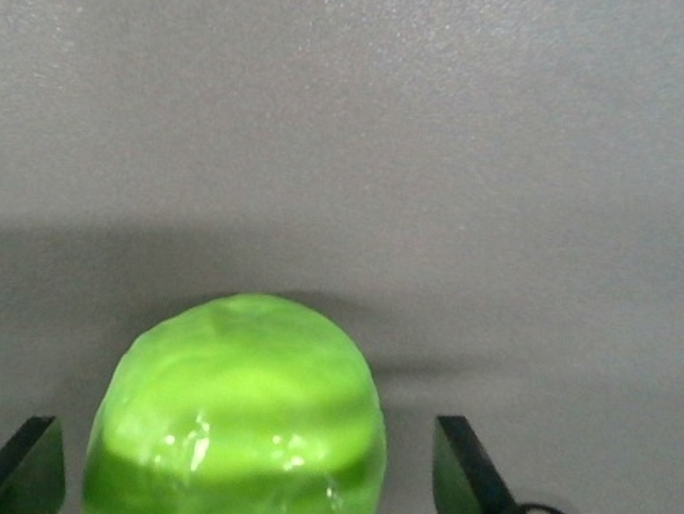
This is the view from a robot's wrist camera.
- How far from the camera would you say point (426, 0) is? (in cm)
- Estimated at 17.6 cm.
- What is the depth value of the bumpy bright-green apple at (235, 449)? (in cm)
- The camera is 12.5 cm from the bumpy bright-green apple at (235, 449).
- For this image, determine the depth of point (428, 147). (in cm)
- Depth: 18.5 cm.
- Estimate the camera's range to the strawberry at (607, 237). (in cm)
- I can't find the strawberry in this picture.
